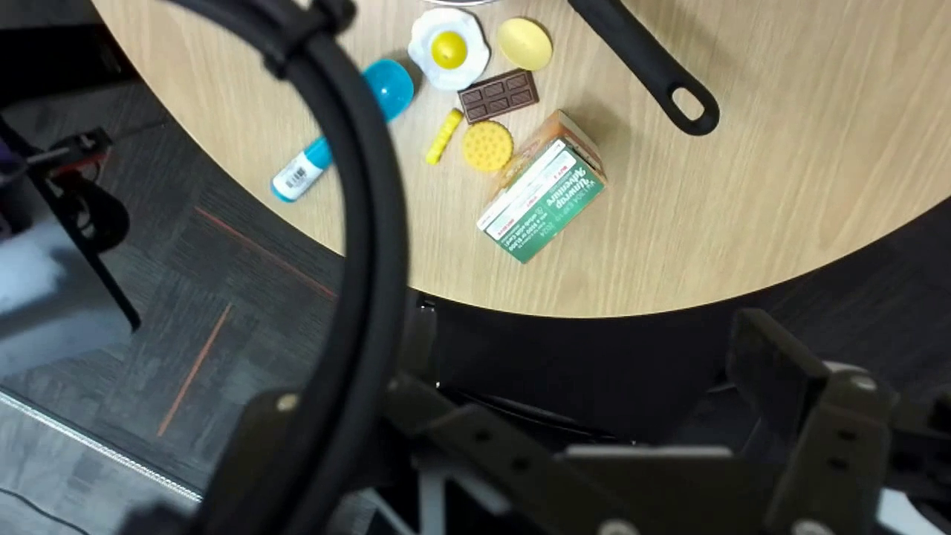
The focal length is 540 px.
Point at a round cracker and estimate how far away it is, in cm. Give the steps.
Location: (488, 146)
Edge pixels: (488, 120), (488, 172)
Apparent size = 172 - 120 = 52 px
True size ≈ 4.7 cm
Depth = focal length · true size / apparent size = 540 · 4.7 / 52 = 48.8 cm
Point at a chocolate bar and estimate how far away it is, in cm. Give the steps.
Location: (500, 96)
Edge pixels: (462, 107), (534, 83)
Apparent size = √((534 - 462)² + (107 - 83)²) = 76 px
True size ≈ 6.6 cm
Depth = focal length · true size / apparent size = 540 · 6.6 / 76 = 46.9 cm
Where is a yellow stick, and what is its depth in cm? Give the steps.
Location: (444, 136)
Edge pixels: (428, 162), (458, 110)
Apparent size = √((458 - 428)² + (162 - 110)²) = 60 px
True size ≈ 5.5 cm
Depth = focal length · true size / apparent size = 540 · 5.5 / 60 = 49.5 cm
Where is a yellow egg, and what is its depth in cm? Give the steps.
Location: (526, 42)
Edge pixels: (510, 59), (539, 27)
Apparent size = √((539 - 510)² + (59 - 27)²) = 43 px
True size ≈ 3.5 cm
Depth = focal length · true size / apparent size = 540 · 3.5 / 43 = 44.0 cm
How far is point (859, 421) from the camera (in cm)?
9.7
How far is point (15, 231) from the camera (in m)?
0.563
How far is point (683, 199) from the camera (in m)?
0.514
